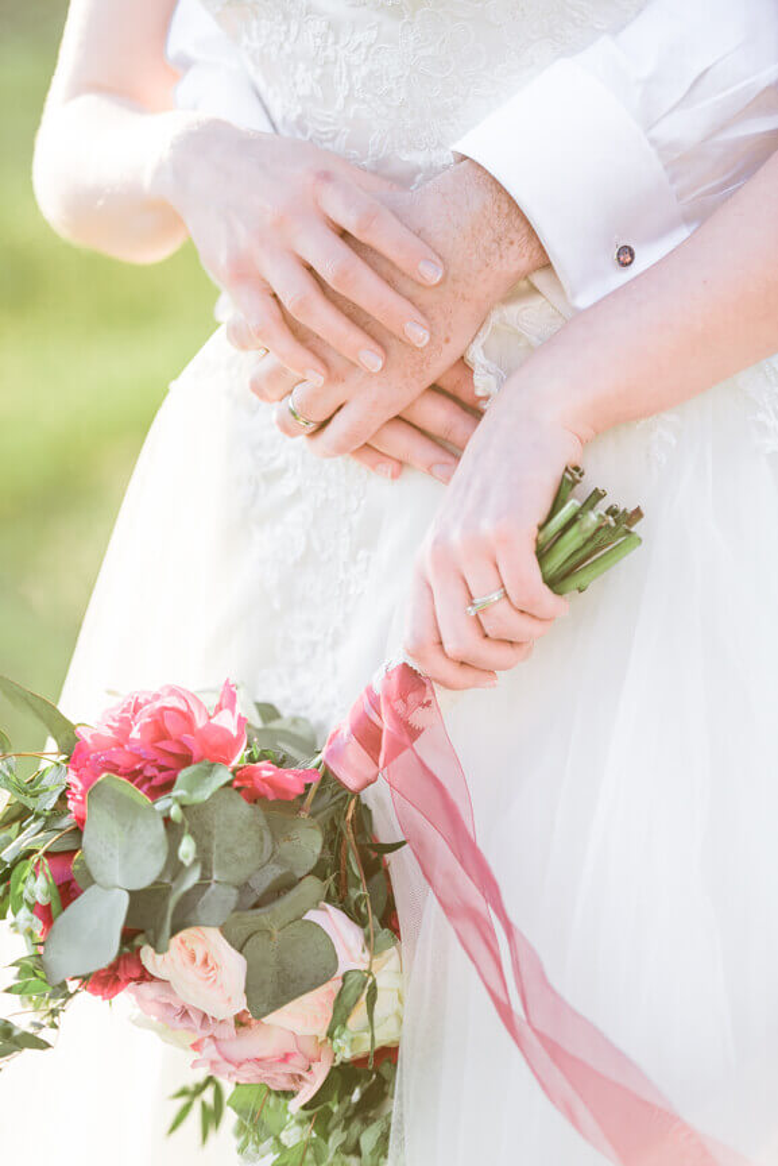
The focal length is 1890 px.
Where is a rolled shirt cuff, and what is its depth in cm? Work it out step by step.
Pixel: (581, 178)
Opposite edges: (522, 89), (641, 270)
Span in the image = sqrt((641 - 522)^2 + (270 - 89)^2) = 217 px
Actual span: about 12.0 cm
Depth = focal length * actual span / span in the image = 1890 * 12.0 / 217 = 104.5 cm
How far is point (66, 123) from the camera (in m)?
1.294
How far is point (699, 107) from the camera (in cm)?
103.9
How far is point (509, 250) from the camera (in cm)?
106.0
